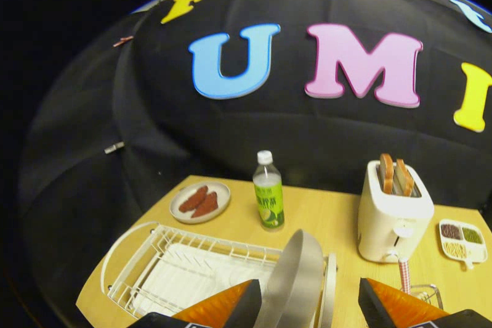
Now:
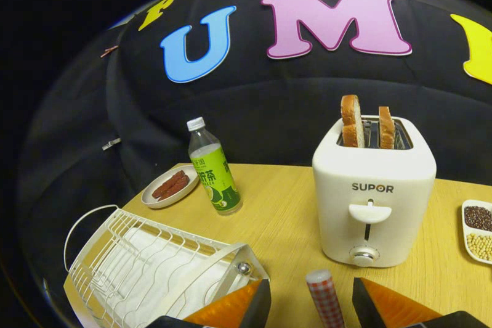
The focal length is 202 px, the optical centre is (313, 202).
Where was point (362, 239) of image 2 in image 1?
[392, 246]
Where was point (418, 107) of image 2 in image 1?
[412, 149]
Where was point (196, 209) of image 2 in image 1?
[241, 225]
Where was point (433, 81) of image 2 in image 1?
[428, 129]
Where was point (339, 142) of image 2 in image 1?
[382, 189]
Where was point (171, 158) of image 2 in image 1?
[178, 168]
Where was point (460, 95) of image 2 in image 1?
[446, 139]
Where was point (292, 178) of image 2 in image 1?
[317, 201]
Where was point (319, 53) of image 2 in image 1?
[348, 98]
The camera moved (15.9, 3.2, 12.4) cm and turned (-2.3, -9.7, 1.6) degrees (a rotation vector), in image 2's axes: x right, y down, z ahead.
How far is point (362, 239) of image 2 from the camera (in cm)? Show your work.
In image 1: (392, 246)
Lens distortion: too large to triangulate
Estimated depth: about 20.4 cm
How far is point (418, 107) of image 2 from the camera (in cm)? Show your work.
In image 1: (412, 149)
Lens distortion: too large to triangulate
Estimated depth: about 39.2 cm
